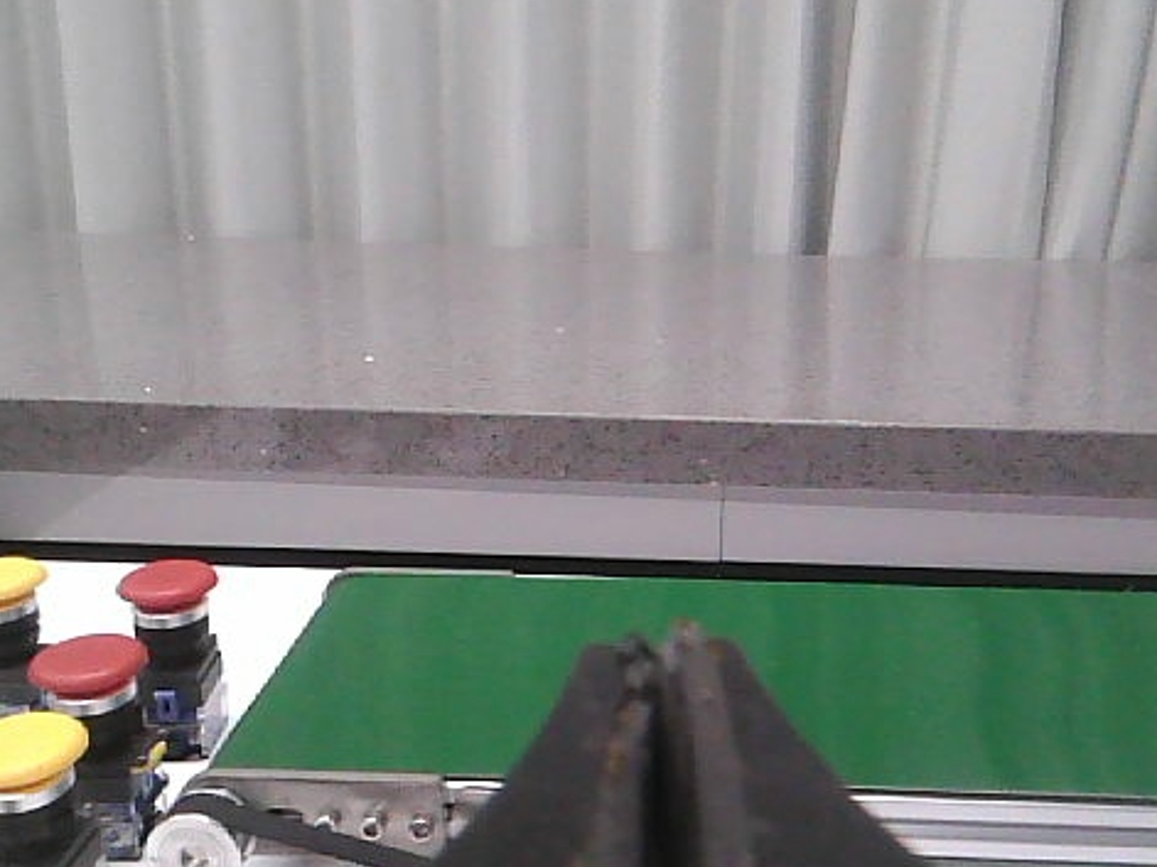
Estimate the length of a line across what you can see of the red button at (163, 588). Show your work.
Actual size ≈ 3.5 cm
Edges: (119, 588), (212, 588)
Size in pixels = 212 − 119 = 93 px
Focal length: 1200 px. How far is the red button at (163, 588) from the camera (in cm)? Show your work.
Distance = focal length × actual size / size in pixels = 1200 × 3.5 / 93 = 45.2 cm
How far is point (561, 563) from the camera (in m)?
0.692
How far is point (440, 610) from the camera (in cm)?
48.3
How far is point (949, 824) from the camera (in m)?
0.364
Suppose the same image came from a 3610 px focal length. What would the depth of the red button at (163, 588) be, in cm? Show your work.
Distance = focal length × actual size / size in pixels = 3610 × 3.5 / 93 = 135.9 cm
